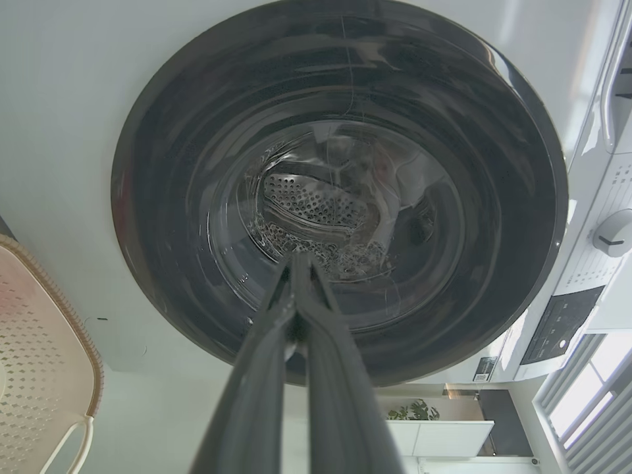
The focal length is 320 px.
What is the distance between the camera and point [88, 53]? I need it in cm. About 26.3 cm from the camera.
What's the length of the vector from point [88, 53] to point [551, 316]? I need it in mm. My estimate is 616 mm.
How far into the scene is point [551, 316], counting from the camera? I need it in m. About 0.453 m.
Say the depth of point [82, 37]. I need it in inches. It's roughly 10.1 in from the lens.
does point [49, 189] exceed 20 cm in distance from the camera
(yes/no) Yes
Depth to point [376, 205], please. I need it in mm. I'd say 359 mm.
